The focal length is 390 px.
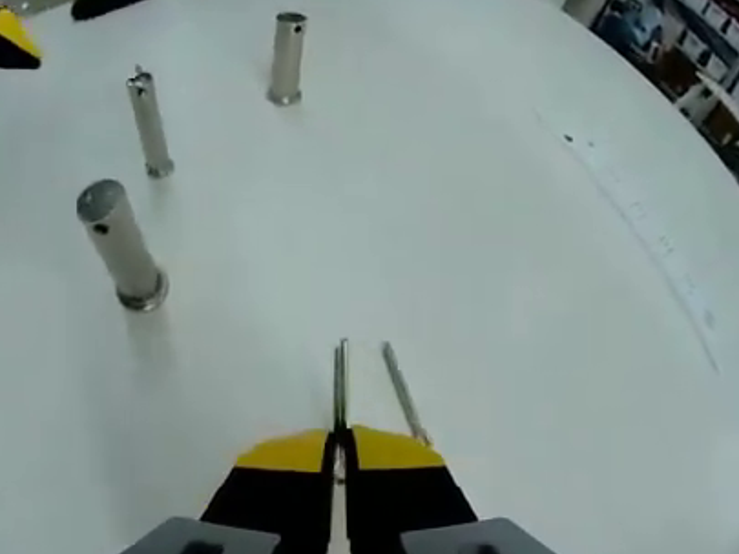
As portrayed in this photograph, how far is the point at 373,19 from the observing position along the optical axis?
1.198ft

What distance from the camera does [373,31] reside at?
1.131ft

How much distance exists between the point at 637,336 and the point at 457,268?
14.8cm

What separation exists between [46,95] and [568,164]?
0.457 meters

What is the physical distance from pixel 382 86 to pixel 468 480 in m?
0.283

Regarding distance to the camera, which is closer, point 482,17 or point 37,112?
point 37,112

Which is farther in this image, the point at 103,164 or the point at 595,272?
the point at 595,272

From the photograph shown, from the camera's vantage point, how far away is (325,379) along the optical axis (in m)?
0.163

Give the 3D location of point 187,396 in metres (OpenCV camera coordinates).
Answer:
(-0.076, 0.052, 0.144)

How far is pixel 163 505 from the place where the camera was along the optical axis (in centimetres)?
11.8

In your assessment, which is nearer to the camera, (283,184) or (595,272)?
(283,184)

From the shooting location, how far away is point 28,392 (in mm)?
119

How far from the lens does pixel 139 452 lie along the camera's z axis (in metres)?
0.126

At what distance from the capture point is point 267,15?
32.7cm

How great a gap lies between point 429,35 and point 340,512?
44.6cm

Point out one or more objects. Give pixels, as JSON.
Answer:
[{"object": "held cotter pin", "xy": [342, 383]}]

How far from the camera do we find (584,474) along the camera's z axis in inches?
6.45

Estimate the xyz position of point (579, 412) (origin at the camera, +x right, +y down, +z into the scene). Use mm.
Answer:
(118, 76, 182)
